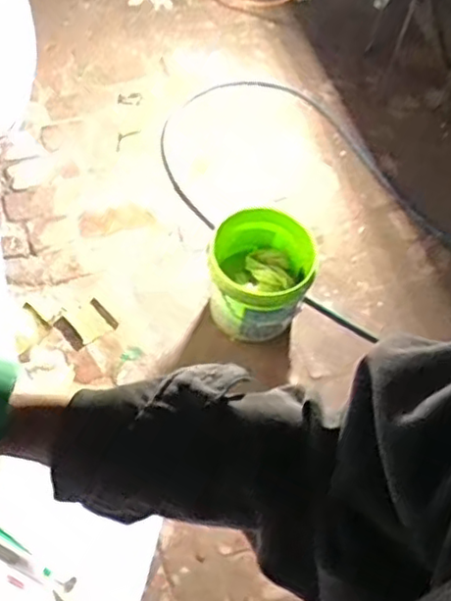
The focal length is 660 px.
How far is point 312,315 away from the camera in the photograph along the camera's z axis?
1.653 m

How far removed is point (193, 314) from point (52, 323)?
343 millimetres

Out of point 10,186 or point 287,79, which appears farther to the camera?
point 287,79

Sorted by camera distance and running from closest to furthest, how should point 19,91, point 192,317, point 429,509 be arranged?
point 429,509 < point 192,317 < point 19,91

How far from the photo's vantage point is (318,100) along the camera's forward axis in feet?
6.156

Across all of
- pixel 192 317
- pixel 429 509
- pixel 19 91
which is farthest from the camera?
pixel 19 91

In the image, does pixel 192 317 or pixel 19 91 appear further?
pixel 19 91

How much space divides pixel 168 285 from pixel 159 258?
0.071 m

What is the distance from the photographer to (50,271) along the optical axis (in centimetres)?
162.3

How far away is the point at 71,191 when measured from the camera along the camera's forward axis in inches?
66.49

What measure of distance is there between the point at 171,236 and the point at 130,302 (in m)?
0.203

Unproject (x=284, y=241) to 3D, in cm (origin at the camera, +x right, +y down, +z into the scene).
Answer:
(14.2, -13.9, 158.8)

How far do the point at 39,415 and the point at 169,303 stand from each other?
122.4cm

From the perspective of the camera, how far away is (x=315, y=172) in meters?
1.886

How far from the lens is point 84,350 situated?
1.585 m

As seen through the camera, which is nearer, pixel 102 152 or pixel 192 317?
pixel 192 317

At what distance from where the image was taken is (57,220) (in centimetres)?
166.4

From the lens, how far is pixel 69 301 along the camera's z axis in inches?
63.23

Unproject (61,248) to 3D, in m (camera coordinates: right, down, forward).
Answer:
(-0.405, -0.127, 1.629)

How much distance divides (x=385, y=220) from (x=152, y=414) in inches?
61.55

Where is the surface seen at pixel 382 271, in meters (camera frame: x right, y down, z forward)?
(0.437, -0.080, 1.843)

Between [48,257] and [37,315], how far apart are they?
0.150 metres

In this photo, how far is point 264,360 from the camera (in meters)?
1.608
